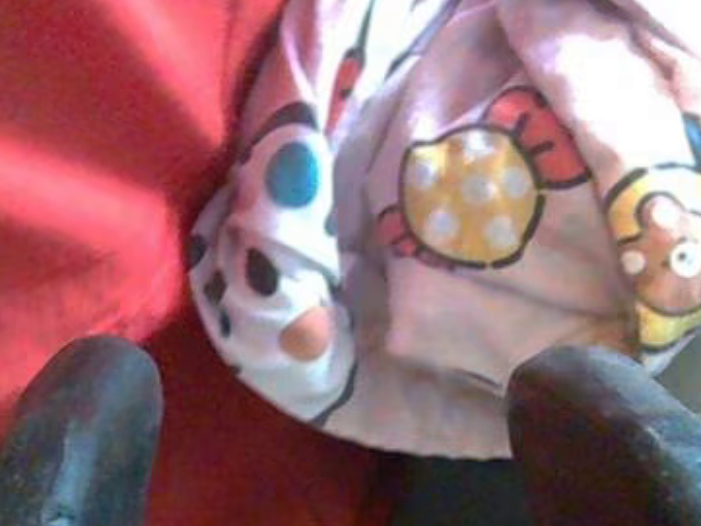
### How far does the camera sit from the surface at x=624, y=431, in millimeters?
78 millimeters.

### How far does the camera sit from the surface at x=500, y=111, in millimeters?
368 millimeters.

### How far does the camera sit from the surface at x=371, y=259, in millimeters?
380 millimeters.

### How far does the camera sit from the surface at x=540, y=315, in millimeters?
354 millimeters.

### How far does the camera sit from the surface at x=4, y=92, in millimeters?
193 millimeters.

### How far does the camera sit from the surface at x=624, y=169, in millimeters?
334 millimeters.

